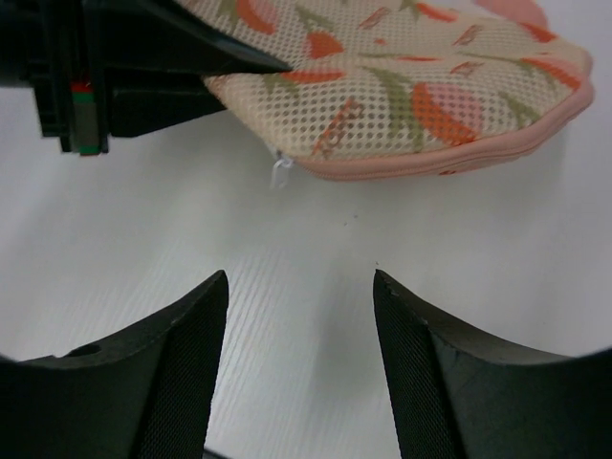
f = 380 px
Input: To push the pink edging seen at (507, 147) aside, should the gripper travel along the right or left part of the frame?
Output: right
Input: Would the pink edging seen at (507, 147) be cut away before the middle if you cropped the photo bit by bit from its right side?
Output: yes
